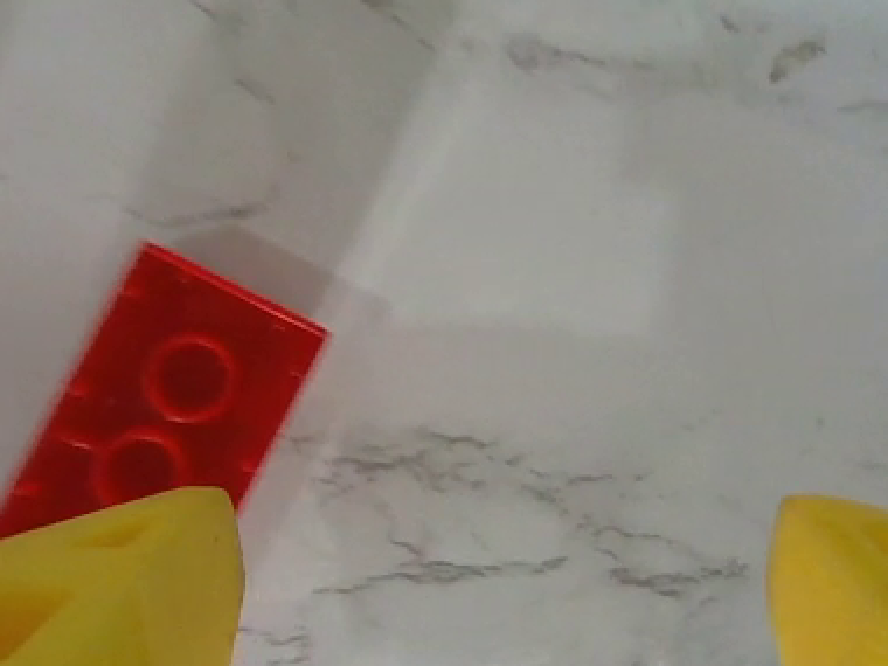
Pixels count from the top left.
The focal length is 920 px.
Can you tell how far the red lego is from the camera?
0.14 m
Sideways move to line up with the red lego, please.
left 0.05 m
